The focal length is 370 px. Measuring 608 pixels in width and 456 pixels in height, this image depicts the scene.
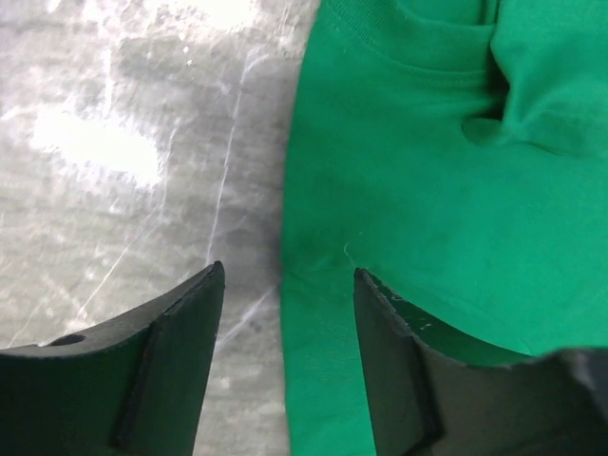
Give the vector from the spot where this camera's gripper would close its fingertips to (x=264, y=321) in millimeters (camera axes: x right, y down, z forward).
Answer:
(-14, 29, 43)

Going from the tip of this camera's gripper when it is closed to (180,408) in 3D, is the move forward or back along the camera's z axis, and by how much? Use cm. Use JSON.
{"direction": "back", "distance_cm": 5.0}

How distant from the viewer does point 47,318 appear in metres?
0.168

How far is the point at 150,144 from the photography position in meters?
0.146

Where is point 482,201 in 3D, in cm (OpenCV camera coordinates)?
(8.9, -1.4, 18.4)

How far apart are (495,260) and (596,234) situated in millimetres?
64

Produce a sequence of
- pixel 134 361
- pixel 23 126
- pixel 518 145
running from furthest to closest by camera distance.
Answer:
pixel 518 145 > pixel 23 126 > pixel 134 361

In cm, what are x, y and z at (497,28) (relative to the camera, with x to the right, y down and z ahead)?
(7.3, -7.6, 13.8)

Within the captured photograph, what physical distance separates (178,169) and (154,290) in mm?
59

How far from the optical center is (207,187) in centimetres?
15.8

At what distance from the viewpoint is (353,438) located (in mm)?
239

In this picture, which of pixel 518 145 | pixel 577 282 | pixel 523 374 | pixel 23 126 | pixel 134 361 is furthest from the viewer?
pixel 577 282

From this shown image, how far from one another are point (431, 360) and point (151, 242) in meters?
0.135

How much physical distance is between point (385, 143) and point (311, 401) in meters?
0.154

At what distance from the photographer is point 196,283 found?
12.0 cm

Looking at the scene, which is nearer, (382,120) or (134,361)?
(134,361)

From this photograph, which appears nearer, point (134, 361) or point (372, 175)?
point (134, 361)

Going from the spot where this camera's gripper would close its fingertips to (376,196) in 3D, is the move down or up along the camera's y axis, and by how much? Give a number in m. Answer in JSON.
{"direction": "up", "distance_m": 0.033}

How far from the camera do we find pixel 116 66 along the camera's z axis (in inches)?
5.23

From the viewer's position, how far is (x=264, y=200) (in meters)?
0.165

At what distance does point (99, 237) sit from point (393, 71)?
14.0cm

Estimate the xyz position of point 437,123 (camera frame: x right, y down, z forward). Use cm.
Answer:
(5.9, -4.7, 16.1)

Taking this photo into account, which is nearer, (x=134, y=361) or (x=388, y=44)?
(x=134, y=361)

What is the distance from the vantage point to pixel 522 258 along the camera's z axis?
206mm

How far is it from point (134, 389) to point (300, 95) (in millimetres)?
118

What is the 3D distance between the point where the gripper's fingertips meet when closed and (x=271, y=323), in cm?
5.5

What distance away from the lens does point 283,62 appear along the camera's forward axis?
5.64 inches
